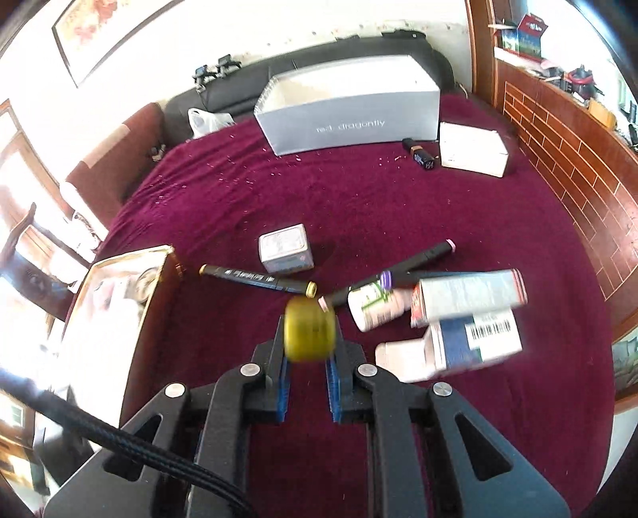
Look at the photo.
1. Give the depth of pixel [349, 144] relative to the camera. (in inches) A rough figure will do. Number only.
15
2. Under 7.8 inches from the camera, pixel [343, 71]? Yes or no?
no
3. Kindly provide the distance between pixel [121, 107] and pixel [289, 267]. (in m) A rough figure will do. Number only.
2.26
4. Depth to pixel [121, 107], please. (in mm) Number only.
1300
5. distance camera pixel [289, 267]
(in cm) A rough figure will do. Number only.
25
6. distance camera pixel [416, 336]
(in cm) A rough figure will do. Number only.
19
